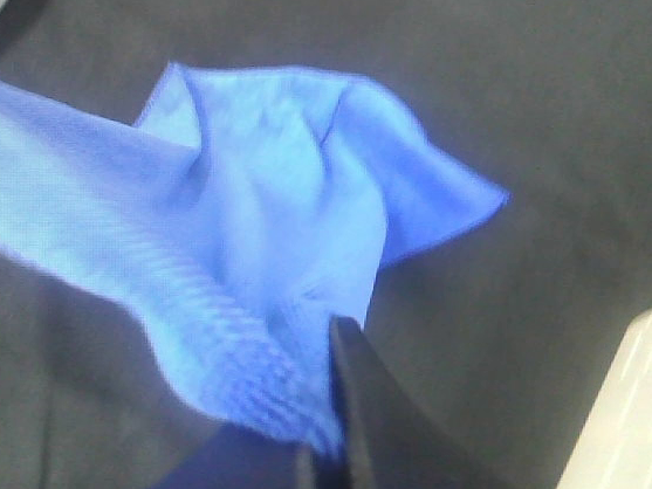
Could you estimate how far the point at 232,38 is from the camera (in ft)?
1.773

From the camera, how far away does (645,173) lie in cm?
50.7

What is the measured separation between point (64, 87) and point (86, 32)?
59 millimetres

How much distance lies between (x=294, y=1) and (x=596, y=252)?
35.3 cm

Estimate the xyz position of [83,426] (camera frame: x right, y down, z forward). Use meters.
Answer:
(-0.184, 0.138, 0.456)

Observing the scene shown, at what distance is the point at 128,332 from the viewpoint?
474 mm

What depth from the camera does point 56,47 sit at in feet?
1.761

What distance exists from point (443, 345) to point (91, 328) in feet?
0.921

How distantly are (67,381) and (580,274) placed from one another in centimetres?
41.8

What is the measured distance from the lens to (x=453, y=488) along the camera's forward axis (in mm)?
65

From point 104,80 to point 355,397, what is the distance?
51.6 cm

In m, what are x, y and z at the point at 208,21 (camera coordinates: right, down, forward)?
(-0.111, -0.211, 0.545)

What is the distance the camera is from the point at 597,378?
466 mm

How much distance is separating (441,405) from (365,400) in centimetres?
39.7

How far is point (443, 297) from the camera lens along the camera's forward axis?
0.482 metres

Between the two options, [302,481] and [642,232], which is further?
[642,232]

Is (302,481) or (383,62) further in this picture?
(383,62)

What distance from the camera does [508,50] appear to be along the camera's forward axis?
0.537 meters

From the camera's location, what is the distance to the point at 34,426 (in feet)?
1.500

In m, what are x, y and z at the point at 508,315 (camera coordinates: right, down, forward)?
(0.147, 0.057, 0.479)
